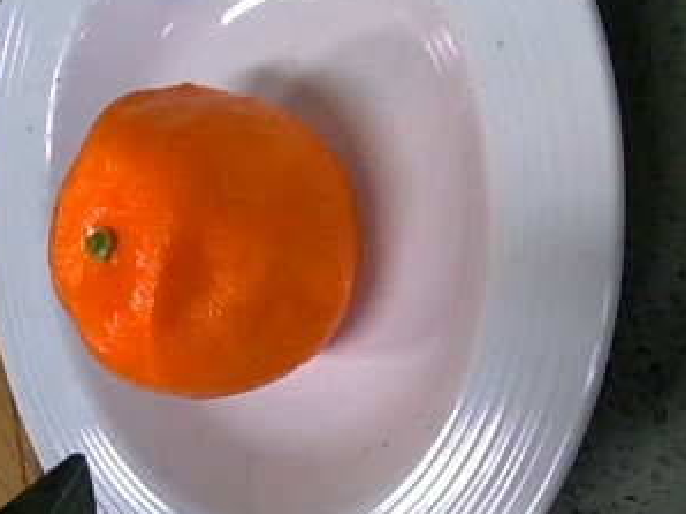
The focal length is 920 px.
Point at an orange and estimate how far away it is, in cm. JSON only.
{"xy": [203, 238], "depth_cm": 18.5}
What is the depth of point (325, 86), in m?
0.23
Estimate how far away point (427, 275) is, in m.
0.21
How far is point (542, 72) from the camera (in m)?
0.16
